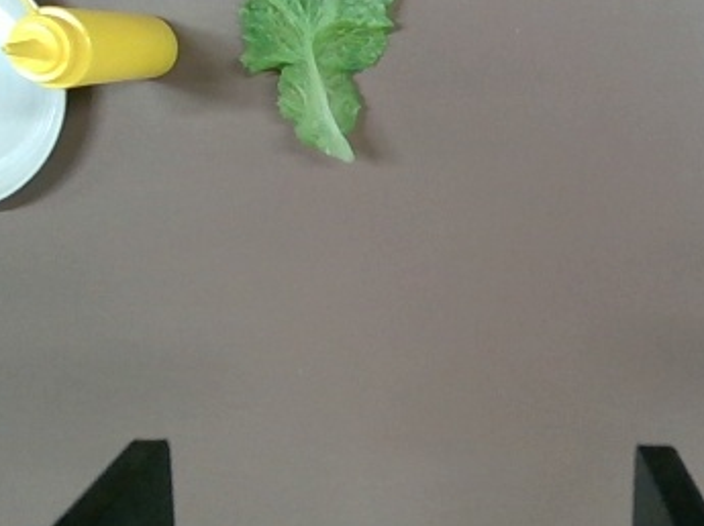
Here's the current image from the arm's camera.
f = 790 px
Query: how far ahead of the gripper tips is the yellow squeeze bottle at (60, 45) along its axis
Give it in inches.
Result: 11.8 in more.
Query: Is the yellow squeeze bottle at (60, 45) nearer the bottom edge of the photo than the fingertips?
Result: No.
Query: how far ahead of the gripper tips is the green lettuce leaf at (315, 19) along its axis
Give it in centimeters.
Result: Looks like 42.2 cm.
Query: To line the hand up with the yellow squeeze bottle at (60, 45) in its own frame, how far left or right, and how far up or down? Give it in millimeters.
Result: The gripper should go 215 mm to the left and 101 mm up.
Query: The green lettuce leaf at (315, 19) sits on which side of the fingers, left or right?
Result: The answer is left.
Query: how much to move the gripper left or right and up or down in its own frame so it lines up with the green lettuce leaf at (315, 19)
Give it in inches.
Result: The in-plane displacement from the gripper axis to the green lettuce leaf at (315, 19) amounts to 3.6 in to the left and 4.9 in up.
